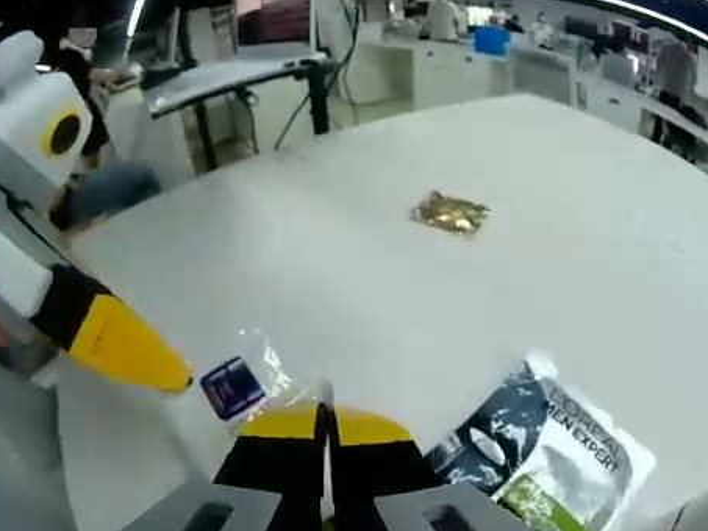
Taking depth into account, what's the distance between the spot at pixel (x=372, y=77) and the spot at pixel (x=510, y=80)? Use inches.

I get 73.7 inches.

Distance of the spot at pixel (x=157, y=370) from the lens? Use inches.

Somewhere near 4.1 inches.

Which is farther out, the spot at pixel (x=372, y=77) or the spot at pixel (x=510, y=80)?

The spot at pixel (x=372, y=77) lies farther out.

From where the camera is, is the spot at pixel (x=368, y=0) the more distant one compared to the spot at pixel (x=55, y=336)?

Yes.

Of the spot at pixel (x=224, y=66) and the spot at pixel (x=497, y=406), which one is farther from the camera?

I think the spot at pixel (x=224, y=66).

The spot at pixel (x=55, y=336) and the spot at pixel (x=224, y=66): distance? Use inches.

They're about 22.0 inches apart.

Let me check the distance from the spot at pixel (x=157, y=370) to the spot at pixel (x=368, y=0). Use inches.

Somewhere around 214.3 inches.

